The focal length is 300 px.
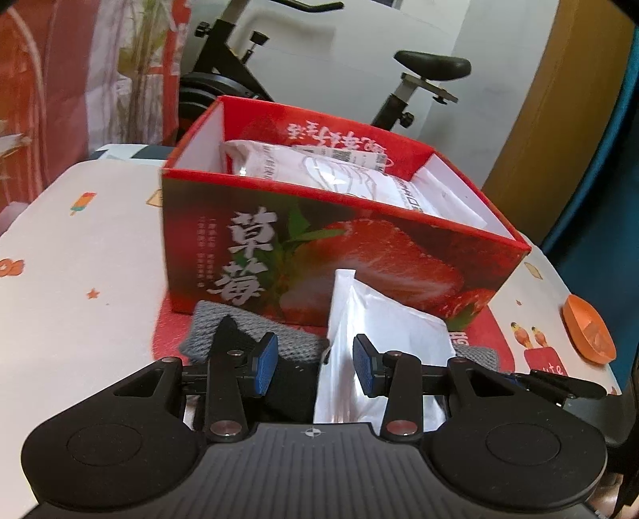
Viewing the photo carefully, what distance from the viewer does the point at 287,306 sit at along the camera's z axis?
0.229 meters

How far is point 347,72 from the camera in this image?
3.082ft

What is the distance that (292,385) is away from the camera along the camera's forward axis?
0.179 m

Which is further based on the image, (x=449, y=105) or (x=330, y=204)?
(x=449, y=105)

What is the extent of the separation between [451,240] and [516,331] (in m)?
0.237

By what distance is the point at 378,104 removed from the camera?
3.378 ft

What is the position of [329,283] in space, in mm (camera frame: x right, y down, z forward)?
(11, 11, 216)

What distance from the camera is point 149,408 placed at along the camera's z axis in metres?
0.059

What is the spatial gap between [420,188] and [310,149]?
0.515 ft

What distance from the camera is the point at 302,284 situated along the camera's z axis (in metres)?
0.215

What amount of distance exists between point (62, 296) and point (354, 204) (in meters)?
0.255

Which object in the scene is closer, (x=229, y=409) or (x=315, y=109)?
(x=229, y=409)

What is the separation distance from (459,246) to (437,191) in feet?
0.570

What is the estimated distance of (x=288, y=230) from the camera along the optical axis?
0.592ft

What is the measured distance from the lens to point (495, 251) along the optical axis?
0.697 ft

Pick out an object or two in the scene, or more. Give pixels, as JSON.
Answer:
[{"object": "crinkled silver foil pouch", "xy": [375, 331]}, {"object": "grey knitted cloth", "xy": [279, 335]}]

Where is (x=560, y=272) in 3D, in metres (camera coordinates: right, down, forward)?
(0.591, 0.010, 0.536)

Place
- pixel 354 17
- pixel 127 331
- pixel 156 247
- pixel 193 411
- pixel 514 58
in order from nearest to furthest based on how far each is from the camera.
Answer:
pixel 193 411, pixel 127 331, pixel 156 247, pixel 514 58, pixel 354 17
